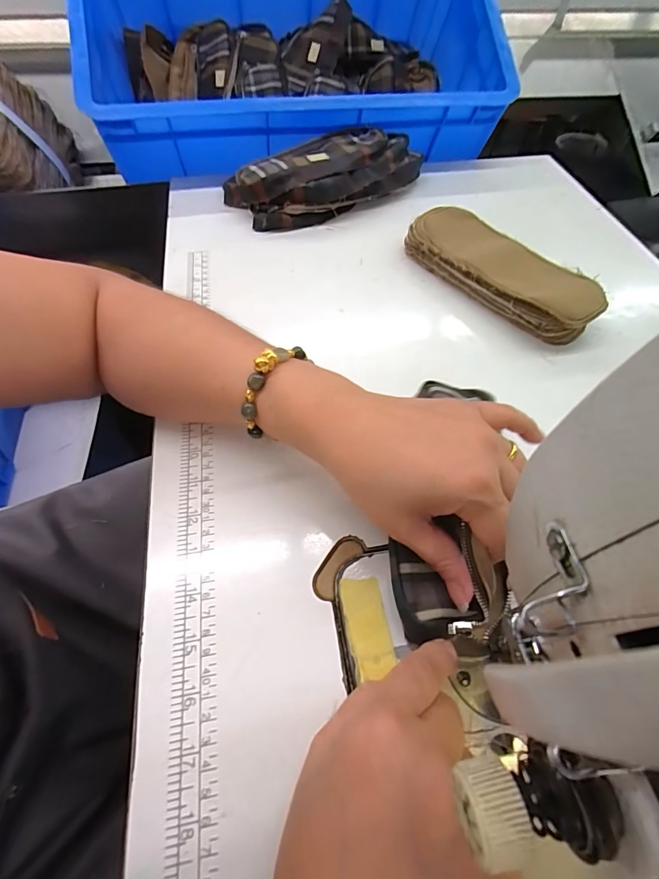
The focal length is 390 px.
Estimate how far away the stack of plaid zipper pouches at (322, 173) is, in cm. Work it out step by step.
Edge pixels: (225, 205), (406, 135)
Actual size ≈ 23.7 cm
Size in pixels = √((406 − 225)² + (205 − 135)²) = 194 px
Distance = focal length × actual size / size in pixels = 390 × 23.7 / 194 = 47.6 cm
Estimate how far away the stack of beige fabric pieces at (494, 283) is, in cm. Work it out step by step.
Edge pixels: (412, 221), (593, 321)
Actual size ≈ 20.7 cm
Size in pixels = √((593 − 412)² + (321 − 221)²) = 207 px
Distance = focal length × actual size / size in pixels = 390 × 20.7 / 207 = 39.0 cm
